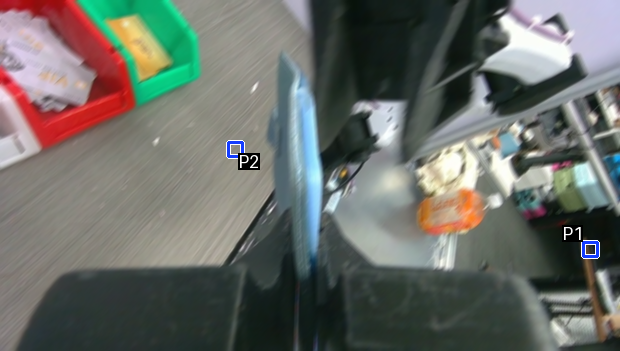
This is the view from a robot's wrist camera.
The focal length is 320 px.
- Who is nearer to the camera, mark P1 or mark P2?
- mark P2
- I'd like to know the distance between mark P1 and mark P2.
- 3.159 meters
